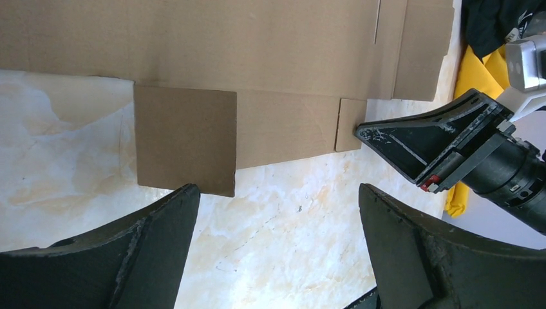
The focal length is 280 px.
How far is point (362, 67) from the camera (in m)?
0.304
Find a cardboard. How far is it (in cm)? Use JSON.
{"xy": [351, 118], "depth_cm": 30.8}
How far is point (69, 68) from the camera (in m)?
0.128
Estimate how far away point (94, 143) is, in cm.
14.1
